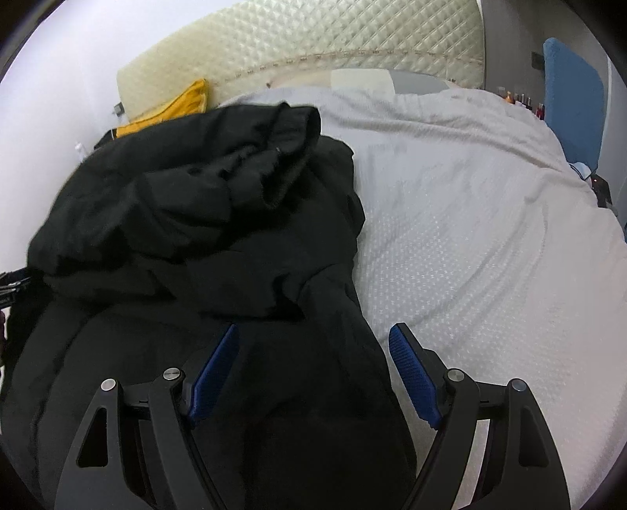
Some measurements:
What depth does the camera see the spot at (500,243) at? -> 17.4 centimeters.
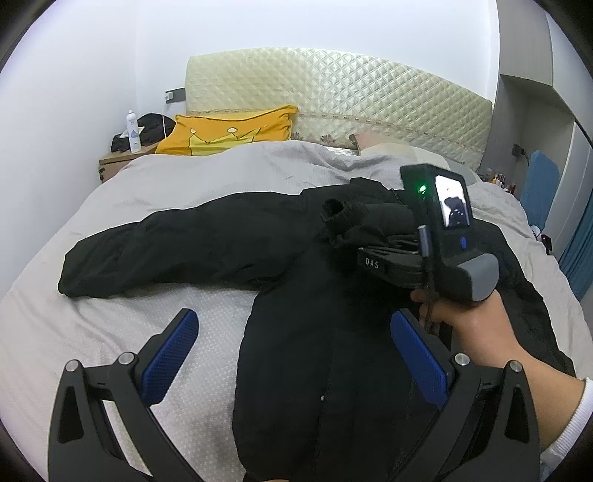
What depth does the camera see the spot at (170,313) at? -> 26.2 centimeters.
